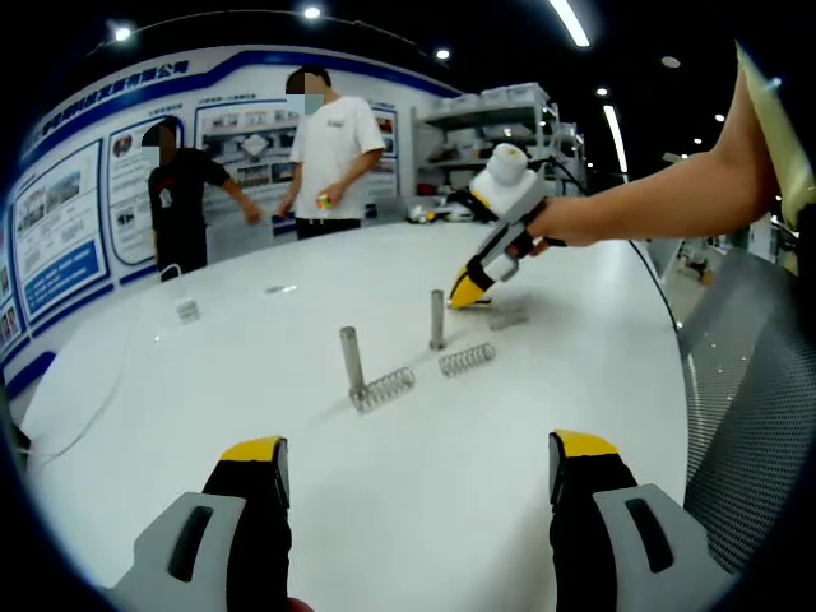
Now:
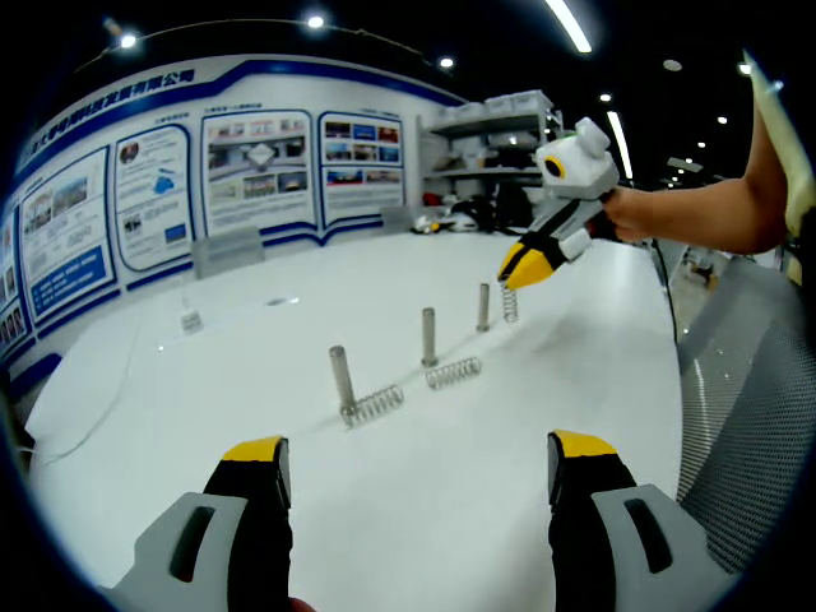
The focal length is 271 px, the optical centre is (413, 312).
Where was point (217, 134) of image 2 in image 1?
[211, 125]
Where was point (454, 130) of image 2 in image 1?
[449, 121]
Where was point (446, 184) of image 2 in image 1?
[441, 174]
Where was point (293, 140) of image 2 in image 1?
[288, 131]
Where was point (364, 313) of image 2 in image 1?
[366, 298]
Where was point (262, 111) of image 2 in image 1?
[256, 102]
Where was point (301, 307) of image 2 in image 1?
[302, 295]
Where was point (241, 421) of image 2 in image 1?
[245, 410]
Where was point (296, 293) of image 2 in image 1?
[295, 281]
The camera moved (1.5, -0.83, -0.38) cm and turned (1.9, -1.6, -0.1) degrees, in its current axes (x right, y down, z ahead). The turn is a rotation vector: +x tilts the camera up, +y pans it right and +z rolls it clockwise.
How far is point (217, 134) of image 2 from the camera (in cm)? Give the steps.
In image 1: (211, 125)
Lens distortion: too large to triangulate
Depth ≈ 130.4 cm
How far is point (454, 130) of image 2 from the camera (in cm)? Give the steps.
In image 1: (449, 121)
Lens distortion: too large to triangulate
Depth ≈ 250.6 cm
